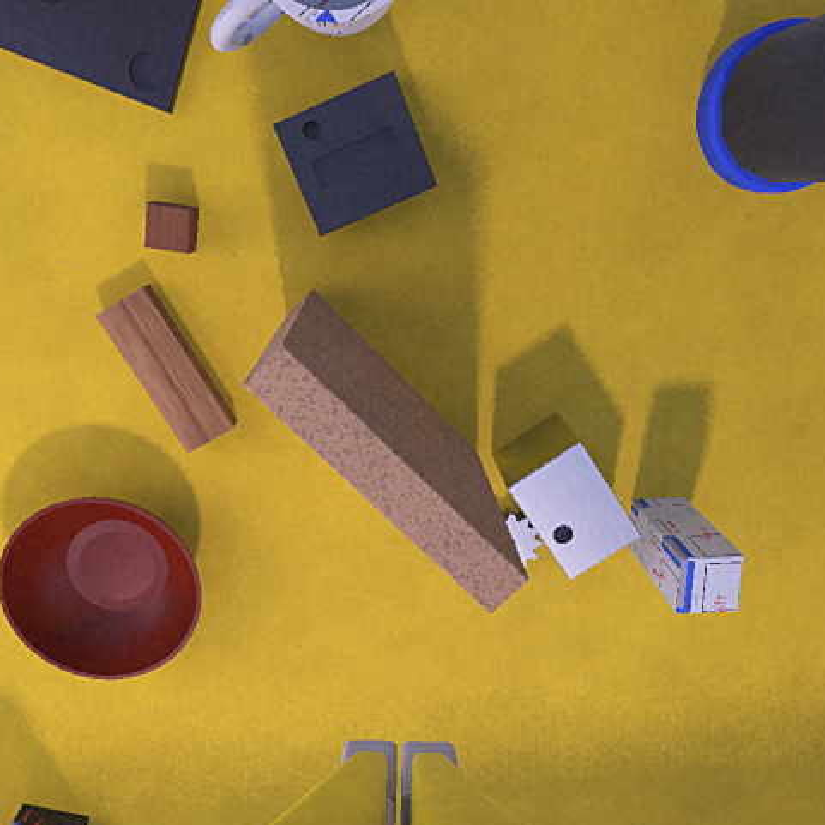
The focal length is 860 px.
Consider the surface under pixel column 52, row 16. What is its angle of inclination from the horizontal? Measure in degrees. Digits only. 0
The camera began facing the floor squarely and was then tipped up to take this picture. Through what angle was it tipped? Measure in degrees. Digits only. 15
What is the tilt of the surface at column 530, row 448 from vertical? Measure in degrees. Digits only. 0
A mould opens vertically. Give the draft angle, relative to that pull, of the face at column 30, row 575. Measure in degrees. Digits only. 33
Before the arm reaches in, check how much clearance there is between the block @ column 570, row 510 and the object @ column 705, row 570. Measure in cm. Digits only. 1.4
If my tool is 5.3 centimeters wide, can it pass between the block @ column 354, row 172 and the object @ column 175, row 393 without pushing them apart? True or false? True.
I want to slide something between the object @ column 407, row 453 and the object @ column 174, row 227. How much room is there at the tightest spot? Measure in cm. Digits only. 6.4
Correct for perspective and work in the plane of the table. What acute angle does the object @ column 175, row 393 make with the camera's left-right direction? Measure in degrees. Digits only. 61
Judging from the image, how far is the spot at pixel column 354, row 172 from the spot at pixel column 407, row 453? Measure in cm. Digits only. 18.9
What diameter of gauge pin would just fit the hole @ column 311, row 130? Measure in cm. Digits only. 1.0
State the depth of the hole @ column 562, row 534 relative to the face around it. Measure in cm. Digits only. 1.5
